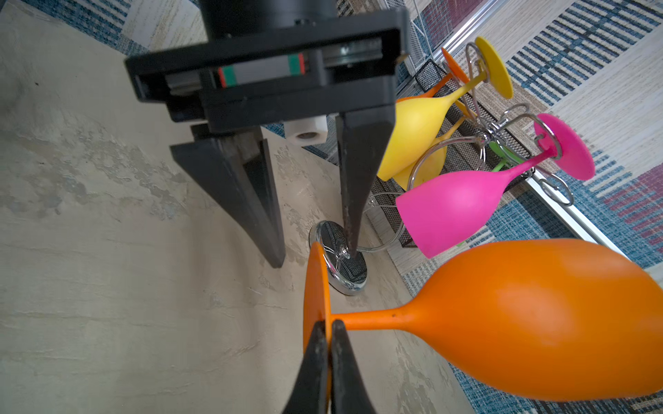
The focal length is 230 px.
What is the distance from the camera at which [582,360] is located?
10.4cm

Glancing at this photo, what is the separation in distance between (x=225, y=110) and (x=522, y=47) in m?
0.804

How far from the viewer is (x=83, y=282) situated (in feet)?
0.584

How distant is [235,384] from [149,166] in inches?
9.54

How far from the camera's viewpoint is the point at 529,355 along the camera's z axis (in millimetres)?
111

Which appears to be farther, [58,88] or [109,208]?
[58,88]

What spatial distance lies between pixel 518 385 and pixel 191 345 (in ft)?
0.770

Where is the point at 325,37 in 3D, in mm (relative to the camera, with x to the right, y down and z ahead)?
(-1, -53, 79)

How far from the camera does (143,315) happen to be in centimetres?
19.3

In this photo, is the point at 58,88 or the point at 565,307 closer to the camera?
the point at 565,307

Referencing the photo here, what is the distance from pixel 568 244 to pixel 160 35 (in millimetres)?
607

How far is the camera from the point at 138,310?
0.193 metres

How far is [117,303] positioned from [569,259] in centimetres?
30.7

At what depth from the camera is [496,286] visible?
122 mm

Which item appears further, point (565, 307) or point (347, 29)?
point (565, 307)

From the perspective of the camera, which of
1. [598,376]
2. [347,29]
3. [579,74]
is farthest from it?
[579,74]

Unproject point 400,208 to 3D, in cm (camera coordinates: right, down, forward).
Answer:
(9.0, 0.5, 28.9)

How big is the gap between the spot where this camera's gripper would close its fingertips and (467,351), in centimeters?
7.9

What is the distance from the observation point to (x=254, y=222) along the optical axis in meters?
0.120

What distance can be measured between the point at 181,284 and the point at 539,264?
280mm

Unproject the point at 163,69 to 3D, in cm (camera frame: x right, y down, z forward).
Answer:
(-5.6, -4.3, 8.0)

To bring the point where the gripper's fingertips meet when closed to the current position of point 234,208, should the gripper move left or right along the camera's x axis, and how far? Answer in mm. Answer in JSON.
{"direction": "left", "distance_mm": 46}

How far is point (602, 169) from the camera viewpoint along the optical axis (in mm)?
477

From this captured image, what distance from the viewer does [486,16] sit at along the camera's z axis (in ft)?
2.106

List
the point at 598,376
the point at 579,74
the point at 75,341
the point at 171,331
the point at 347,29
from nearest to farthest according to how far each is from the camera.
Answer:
the point at 347,29 → the point at 598,376 → the point at 75,341 → the point at 171,331 → the point at 579,74

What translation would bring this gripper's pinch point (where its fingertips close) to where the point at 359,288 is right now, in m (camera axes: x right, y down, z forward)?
(0.060, 0.096, 0.341)

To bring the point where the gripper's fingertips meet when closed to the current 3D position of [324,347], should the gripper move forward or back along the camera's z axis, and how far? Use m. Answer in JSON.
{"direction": "back", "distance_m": 0.017}
